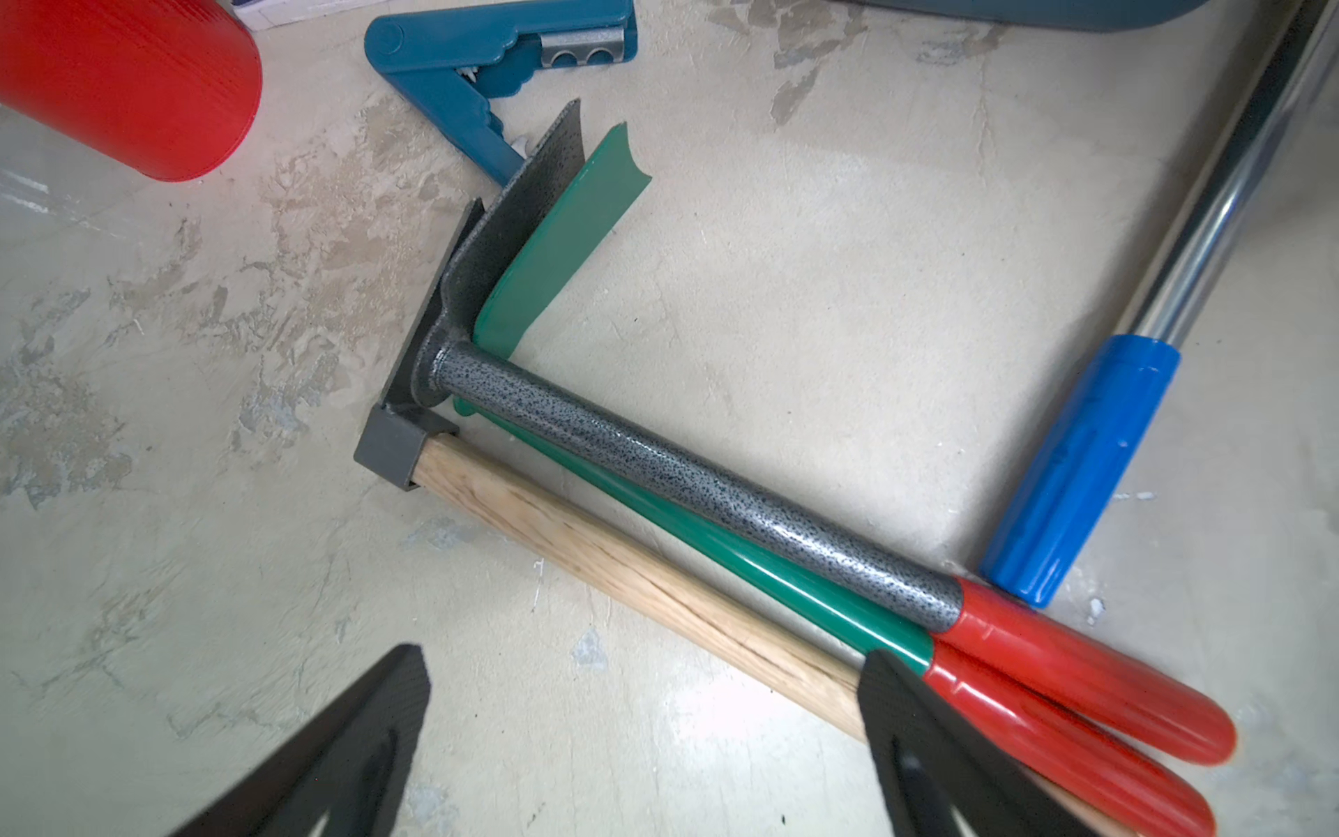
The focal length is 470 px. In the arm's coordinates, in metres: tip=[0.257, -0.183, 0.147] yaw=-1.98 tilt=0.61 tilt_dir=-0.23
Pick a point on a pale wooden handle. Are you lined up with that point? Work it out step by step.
Pale wooden handle: at (532, 515)
Where the gripper would land if lowered vertically: (683, 557)
Error right in the picture ≈ -0.066 m
Error up in the picture ≈ 0.021 m
Picture right, in the arm's axes = (cos(yaw), sin(yaw)) = (cos(-1.98), sin(-1.98)) = (-0.398, -0.917)
Picture up, in the arm's axes = (-sin(yaw), cos(yaw)) = (0.917, -0.398)
Move = error right × picture right + error up × picture up = -0.066 × (-0.398, -0.917) + 0.021 × (0.917, -0.398) = (0.046, 0.052) m
Target = tip + move = (0.257, -0.183) + (0.046, 0.052) = (0.303, -0.131) m
Length of the move = √(0.046² + 0.052²) = 0.069 m
Lined up (within 0.02 m)? 0.069 ≥ 0.02, so no
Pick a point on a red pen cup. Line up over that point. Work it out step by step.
Red pen cup: at (137, 74)
Where the gripper would land if lowered vertically: (683, 557)
Error right in the picture ≈ -0.256 m
Error up in the picture ≈ 0.216 m
Picture right, in the arm's axes = (cos(yaw), sin(yaw)) = (cos(-1.98), sin(-1.98)) = (-0.398, -0.917)
Picture up, in the arm's axes = (-sin(yaw), cos(yaw)) = (0.917, -0.398)
Move = error right × picture right + error up × picture up = -0.256 × (-0.398, -0.917) + 0.216 × (0.917, -0.398) = (0.300, 0.149) m
Target = tip + move = (0.257, -0.183) + (0.300, 0.149) = (0.557, -0.034) m
Length of the move = √(0.300² + 0.149²) = 0.335 m
Already lined up (within 0.02 m)? 0.335 ≥ 0.02, so no
